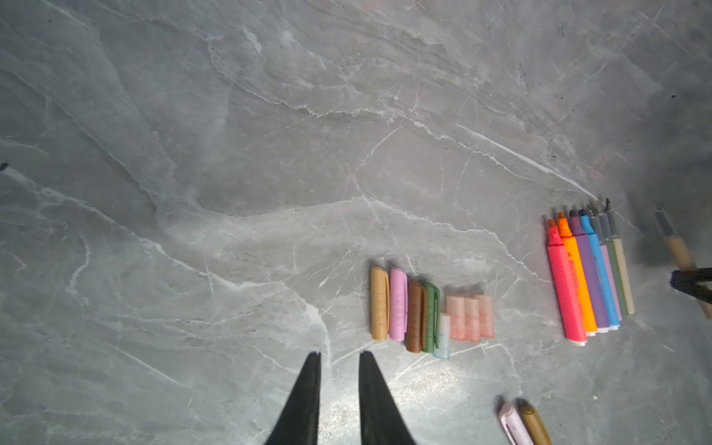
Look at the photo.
(1) What distance separates the pen caps @ (428, 312) from the camera?
Solution: 0.22 m
(2) Camera-to-pixel (572, 40) range?
Solution: 0.31 m
(3) Please determine whether pixel (302, 404) is closer to the camera than pixel (382, 268).
Solution: yes
(4) Of pixel (569, 361) and pixel (236, 142), which sits deeper in the scene?
Solution: pixel (569, 361)
(5) Give the depth of pixel (342, 235) relative to the camera.
Solution: 0.23 m
